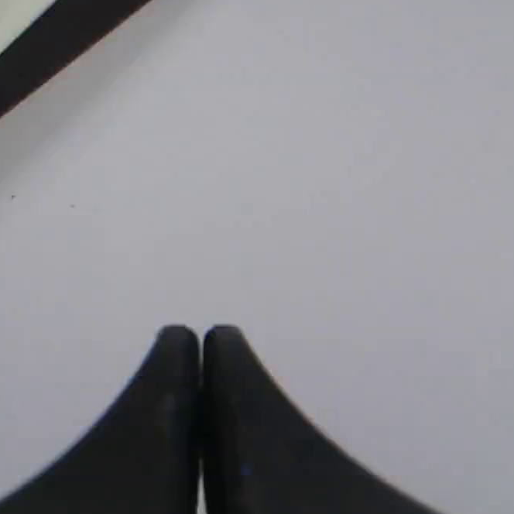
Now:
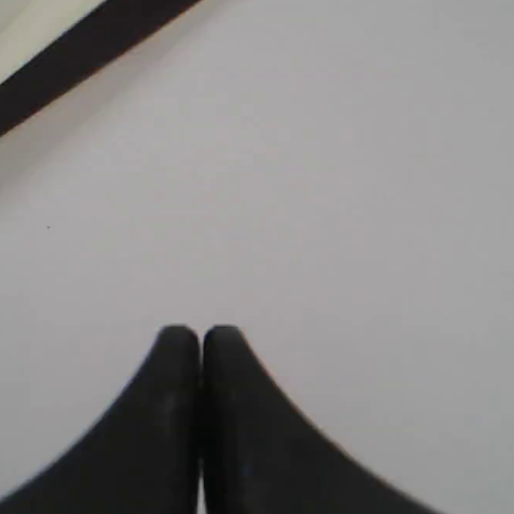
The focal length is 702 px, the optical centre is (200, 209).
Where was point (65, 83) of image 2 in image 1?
[82, 39]
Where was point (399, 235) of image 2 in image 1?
[473, 206]
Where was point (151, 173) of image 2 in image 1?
[185, 141]
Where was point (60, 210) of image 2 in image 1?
[85, 187]
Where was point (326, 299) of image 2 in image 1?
[387, 280]
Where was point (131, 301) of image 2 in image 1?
[167, 287]
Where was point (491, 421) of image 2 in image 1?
out of view
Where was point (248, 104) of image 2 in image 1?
[296, 54]
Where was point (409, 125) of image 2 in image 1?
[490, 73]
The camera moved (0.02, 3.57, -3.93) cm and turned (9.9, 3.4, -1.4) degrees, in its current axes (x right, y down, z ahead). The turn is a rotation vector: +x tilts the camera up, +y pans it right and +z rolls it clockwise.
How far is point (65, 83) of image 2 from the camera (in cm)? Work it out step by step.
In image 1: (82, 39)
Lens distortion: small
Corrected for the turn = (82, 39) rotated by (-9.9, -3.4, 1.4) degrees = (45, 159)
Parallax in y = 159 - 83 = 76 px
Pixels from centre = 159 - 209 = -50 px
Depth = (focal length * move down - pixels from centre * move ahead) / parallax = (702 * 3.57 - (-50) * (-3.93)) / 76 = (2506.14 - 196.5) / 76 = 2309.64 / 76 = 30.4 cm
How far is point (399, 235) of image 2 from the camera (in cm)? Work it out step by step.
In image 1: (473, 206)
Lens distortion: small
Corrected for the turn = (473, 206) rotated by (-9.9, -3.4, 1.4) degrees = (428, 333)
Parallax in y = 333 - 235 = 98 px
Pixels from centre = 333 - 209 = 124 px
Depth = (focal length * move down - pixels from centre * move ahead) / parallax = (702 * 3.57 - 124 * (-3.93)) / 98 = (2506.14 - (-487.32)) / 98 = 2993.46 / 98 = 30.5 cm
